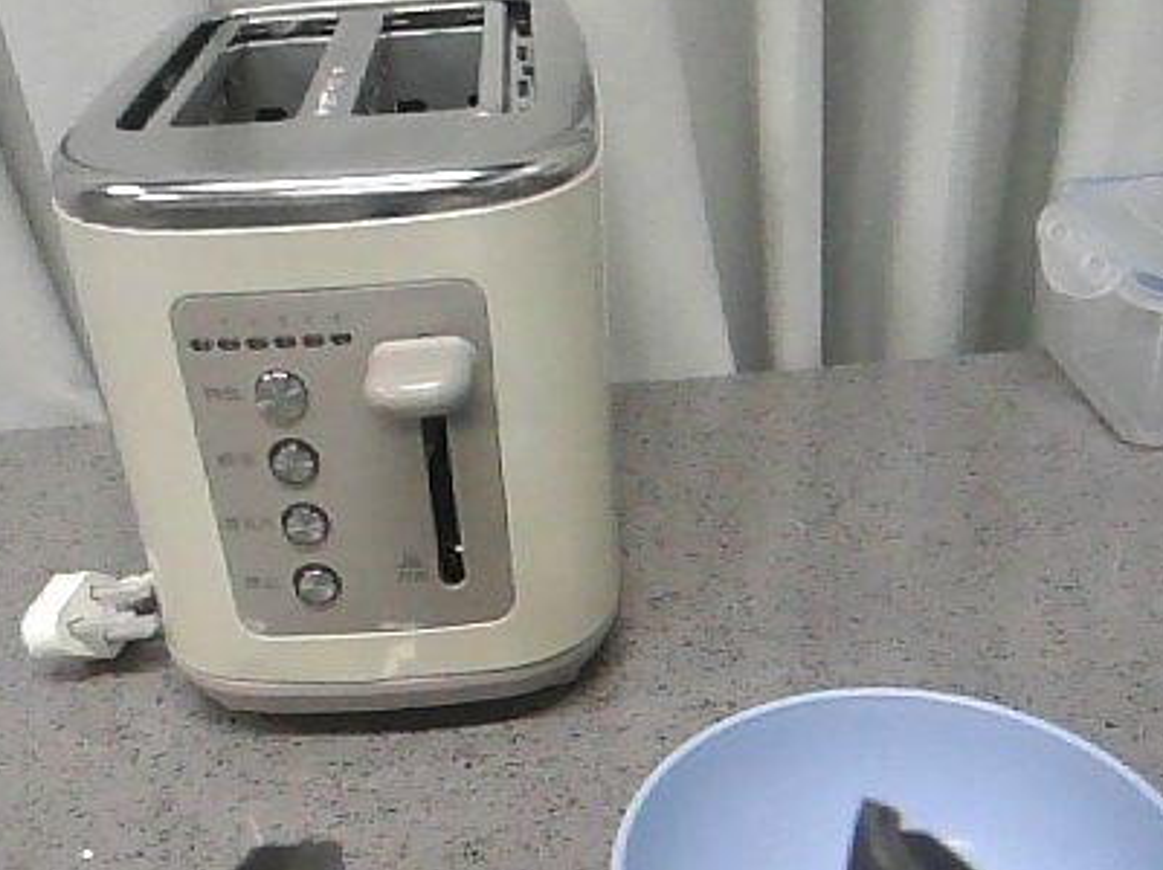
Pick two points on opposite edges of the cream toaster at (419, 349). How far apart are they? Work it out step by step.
Actual span ≈ 14.1 cm
Endpoints: (97, 370), (600, 338)
Span in the image = √((600 - 97)² + (370 - 338)²) = 504 px
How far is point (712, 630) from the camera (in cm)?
50.0
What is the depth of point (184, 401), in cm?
39.0
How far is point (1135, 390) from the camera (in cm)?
57.7
